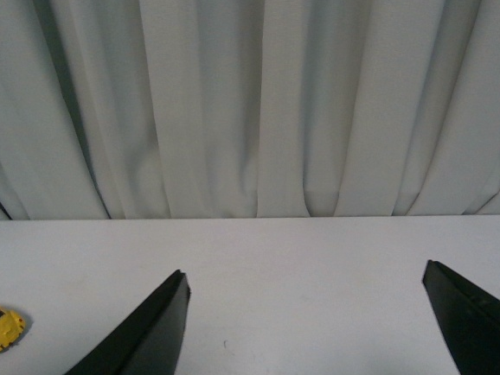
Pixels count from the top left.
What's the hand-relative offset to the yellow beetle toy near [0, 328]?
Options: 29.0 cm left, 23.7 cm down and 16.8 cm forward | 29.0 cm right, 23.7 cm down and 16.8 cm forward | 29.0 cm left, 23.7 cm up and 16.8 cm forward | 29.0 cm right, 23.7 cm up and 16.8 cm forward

29.0 cm left, 23.7 cm down and 16.8 cm forward

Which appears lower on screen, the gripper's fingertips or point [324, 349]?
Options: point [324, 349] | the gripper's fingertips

point [324, 349]

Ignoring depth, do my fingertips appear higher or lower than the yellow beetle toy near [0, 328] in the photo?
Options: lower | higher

higher

